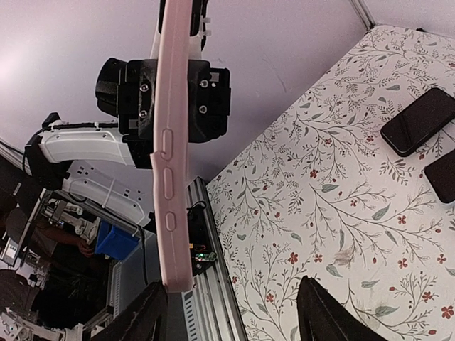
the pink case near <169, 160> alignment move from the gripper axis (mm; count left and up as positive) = [+23, +53]
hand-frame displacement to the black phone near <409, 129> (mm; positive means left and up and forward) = [-295, +12, +250]
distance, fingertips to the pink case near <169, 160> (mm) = 61
